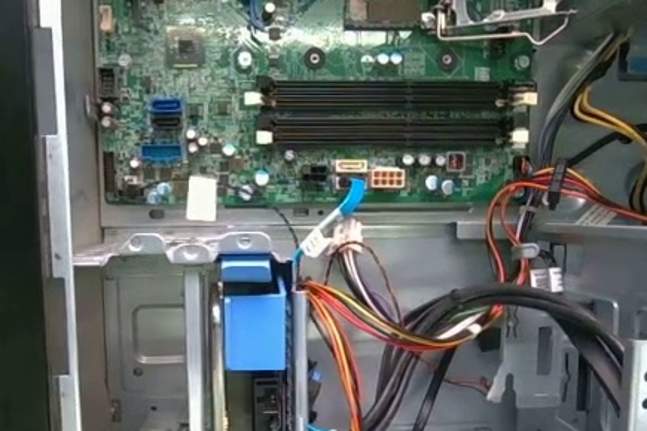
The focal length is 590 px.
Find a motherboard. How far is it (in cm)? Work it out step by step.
Pixel: (287, 58)
Opposite edges: (98, 62), (530, 62)
Span in the image = 530 − 98 = 432 px
Actual span ≈ 24.9 cm
Distance = focal length × actual span / span in the image = 590 × 24.9 / 432 = 34.0 cm
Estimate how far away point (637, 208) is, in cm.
33.9
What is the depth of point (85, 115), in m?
0.311
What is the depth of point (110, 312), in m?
0.363
